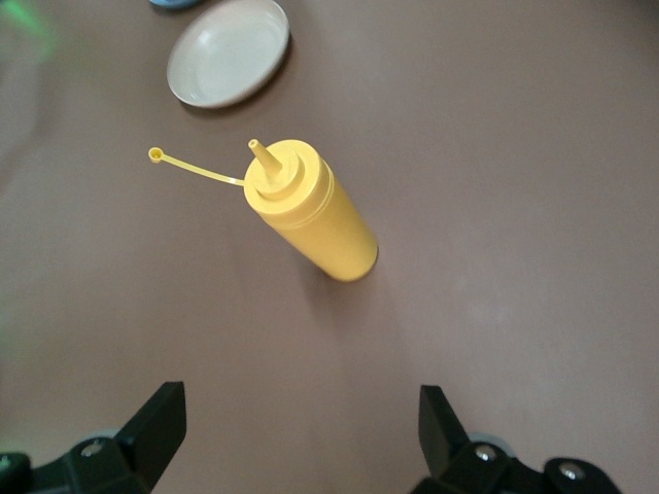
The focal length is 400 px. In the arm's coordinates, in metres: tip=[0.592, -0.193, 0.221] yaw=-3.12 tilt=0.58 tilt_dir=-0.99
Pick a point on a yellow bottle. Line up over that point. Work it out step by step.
Yellow bottle: pixel (293, 190)
Going straight down, the gripper lands at: (400, 395)
Offset right in the picture ≈ -0.034 m
Offset up in the picture ≈ 0.132 m
Picture right, in the arm's axes = (cos(yaw), sin(yaw)) = (cos(-3.12), sin(-3.12)) = (-1.000, -0.022)
Picture up, in the arm's axes = (-sin(yaw), cos(yaw)) = (0.022, -1.000)
Move = offset right * picture right + offset up * picture up = -0.034 * (-1.000, -0.022) + 0.132 * (0.022, -1.000) = (0.037, -0.131) m
Goal = tip + move = (0.592, -0.193) + (0.037, -0.131) = (0.629, -0.324) m
Distance to move = sqrt(0.037^2 + (-0.131)^2) = 0.136 m
Lined up to begin with (within 0.02 m)? 0.136 >= 0.02, so no
